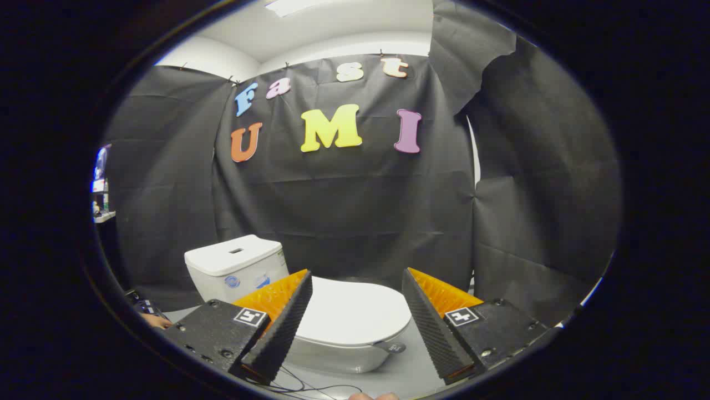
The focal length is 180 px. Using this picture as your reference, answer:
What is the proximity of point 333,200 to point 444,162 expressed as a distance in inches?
28.21

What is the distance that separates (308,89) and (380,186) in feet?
3.264

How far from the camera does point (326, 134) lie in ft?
3.362

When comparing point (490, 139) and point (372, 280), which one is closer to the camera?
point (490, 139)

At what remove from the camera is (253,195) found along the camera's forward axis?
1.211 metres

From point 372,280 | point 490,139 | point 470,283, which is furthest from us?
point 372,280

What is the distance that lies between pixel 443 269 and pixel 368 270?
0.497 metres

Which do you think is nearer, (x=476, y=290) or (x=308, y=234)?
(x=476, y=290)

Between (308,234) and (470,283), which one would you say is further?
(308,234)

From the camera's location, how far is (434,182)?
3.148 feet

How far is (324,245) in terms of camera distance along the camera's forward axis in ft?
3.805

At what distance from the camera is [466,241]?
2.820ft

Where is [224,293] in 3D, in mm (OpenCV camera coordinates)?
(-372, 284, 313)

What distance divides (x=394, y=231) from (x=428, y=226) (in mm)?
215

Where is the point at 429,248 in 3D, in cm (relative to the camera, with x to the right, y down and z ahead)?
(42.2, 31.4, 99.6)

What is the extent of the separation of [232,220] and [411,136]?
5.118 ft

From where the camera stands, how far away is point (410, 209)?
3.407ft

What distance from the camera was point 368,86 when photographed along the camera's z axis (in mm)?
965

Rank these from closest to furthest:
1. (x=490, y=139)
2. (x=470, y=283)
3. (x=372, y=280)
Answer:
1. (x=490, y=139)
2. (x=470, y=283)
3. (x=372, y=280)

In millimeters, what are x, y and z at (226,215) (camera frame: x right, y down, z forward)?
(-1155, 129, 1223)

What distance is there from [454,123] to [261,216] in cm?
151.9

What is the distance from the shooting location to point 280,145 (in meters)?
1.105

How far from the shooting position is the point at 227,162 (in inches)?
45.38
